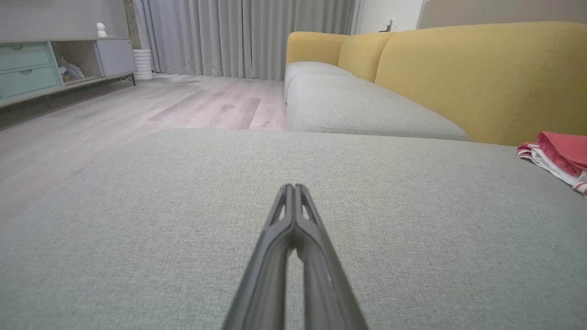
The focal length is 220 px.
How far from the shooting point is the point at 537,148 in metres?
0.40

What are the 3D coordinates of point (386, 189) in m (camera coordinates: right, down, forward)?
(0.117, 0.018, 0.283)

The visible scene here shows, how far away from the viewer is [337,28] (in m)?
3.22

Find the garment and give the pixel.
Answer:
(562,153)

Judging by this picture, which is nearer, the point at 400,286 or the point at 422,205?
the point at 400,286

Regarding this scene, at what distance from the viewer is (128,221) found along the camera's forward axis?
0.22 meters

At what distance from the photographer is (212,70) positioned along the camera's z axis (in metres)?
3.42

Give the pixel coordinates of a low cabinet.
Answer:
(41, 74)

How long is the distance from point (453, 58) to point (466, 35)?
0.300ft

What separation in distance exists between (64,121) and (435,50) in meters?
2.23

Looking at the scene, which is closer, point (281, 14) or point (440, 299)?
point (440, 299)

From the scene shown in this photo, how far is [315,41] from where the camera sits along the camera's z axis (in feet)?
8.28

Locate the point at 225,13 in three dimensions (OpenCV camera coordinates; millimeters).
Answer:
(-953, -2268, 3060)

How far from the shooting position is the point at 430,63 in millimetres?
970

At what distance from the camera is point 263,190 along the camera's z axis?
27.0 centimetres

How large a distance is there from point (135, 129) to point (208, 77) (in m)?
2.23

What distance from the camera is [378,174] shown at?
313 millimetres

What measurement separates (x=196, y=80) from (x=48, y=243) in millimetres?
3311
